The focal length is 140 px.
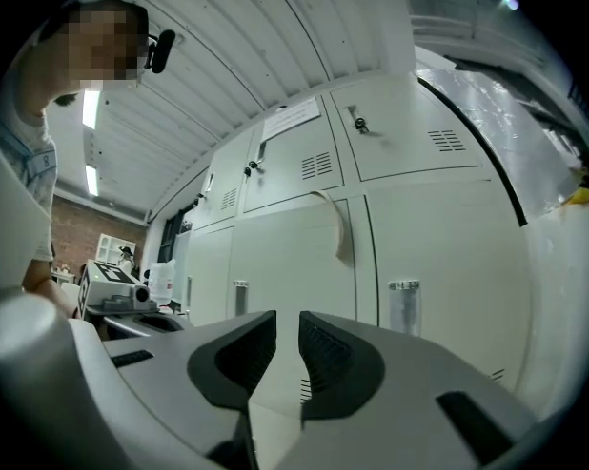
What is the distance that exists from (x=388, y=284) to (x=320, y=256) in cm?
11.4

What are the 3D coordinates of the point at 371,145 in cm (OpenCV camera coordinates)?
(16.0, -18.7, 25.4)

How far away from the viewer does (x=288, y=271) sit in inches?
10.23

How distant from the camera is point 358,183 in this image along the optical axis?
246 millimetres

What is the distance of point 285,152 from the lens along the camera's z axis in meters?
0.366

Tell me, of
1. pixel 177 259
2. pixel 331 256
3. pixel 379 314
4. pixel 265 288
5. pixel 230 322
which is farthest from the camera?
pixel 177 259

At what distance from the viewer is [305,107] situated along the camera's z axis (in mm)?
394

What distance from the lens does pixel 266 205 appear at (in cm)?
34.0

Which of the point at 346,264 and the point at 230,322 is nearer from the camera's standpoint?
the point at 230,322

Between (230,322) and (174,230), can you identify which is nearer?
(230,322)

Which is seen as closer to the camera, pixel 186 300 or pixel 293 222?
pixel 293 222

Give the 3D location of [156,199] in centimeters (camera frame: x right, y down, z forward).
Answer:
(-337.2, -91.8, 266.1)

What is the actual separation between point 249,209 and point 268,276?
186 mm

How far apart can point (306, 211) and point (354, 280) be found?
0.499 feet

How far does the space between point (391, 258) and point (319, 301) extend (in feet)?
0.421

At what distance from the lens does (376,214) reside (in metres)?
0.216

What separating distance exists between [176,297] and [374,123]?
10.167 ft

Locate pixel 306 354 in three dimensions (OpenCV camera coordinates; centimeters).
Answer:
(1.0, 8.9, 8.8)

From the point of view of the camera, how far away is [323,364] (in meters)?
0.068

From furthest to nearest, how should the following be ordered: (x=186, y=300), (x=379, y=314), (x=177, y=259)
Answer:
(x=177, y=259) → (x=186, y=300) → (x=379, y=314)

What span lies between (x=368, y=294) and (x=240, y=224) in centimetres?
32.7

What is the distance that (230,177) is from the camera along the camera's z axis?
472 mm

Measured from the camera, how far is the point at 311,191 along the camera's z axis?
286mm
